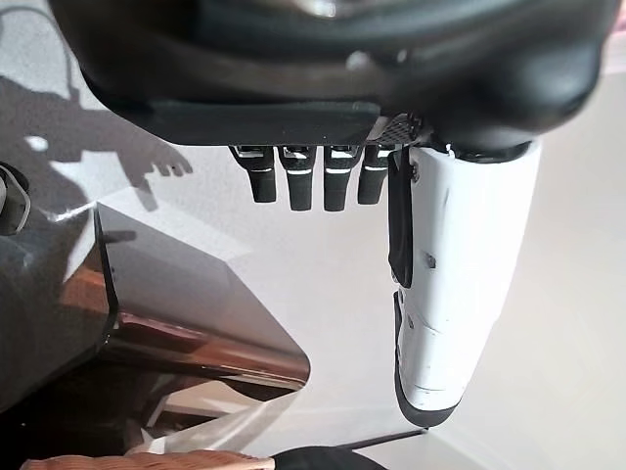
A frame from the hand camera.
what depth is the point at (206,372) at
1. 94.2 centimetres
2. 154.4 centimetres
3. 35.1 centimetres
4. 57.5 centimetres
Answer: 3.
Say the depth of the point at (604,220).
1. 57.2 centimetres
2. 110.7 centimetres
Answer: 2.
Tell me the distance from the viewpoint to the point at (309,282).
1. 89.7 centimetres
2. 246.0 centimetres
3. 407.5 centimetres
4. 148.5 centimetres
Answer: 1.
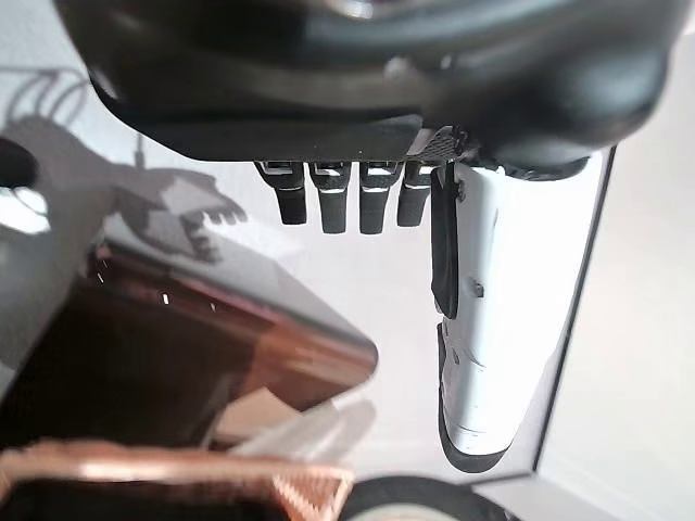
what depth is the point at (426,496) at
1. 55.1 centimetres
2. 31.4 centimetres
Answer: 1.
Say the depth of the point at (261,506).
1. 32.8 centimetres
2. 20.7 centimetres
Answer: 1.
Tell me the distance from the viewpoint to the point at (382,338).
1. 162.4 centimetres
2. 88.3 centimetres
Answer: 2.
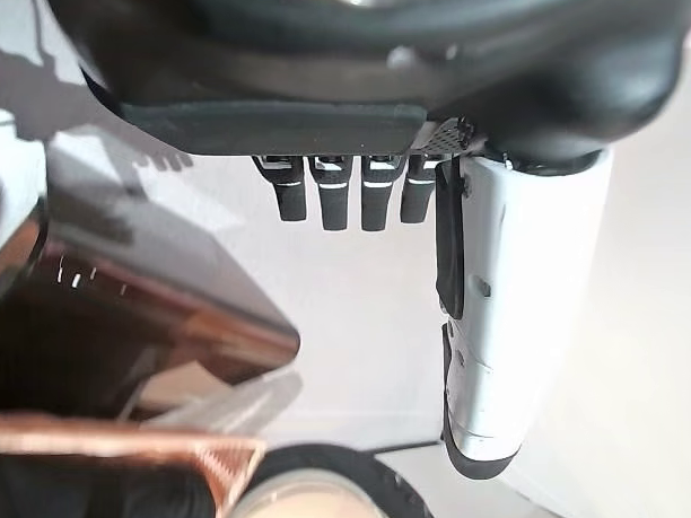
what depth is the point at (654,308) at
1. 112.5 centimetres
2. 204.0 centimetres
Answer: 1.
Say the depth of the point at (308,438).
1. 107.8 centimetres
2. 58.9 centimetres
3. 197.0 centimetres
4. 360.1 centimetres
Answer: 1.
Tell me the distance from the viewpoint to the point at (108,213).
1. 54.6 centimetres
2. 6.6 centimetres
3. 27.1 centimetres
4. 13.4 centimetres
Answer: 1.
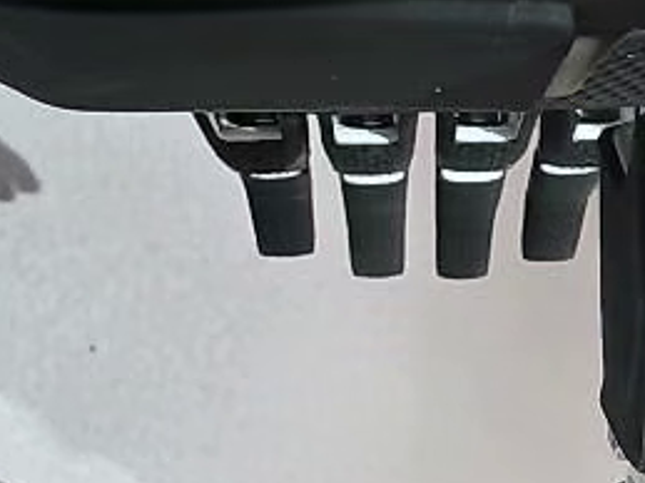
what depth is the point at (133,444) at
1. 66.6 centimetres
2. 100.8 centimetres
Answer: 1.
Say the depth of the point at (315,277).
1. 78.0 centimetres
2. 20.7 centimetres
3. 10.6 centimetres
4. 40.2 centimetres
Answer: 1.
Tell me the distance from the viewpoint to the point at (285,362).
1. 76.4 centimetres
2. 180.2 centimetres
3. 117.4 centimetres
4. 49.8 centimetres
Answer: 1.
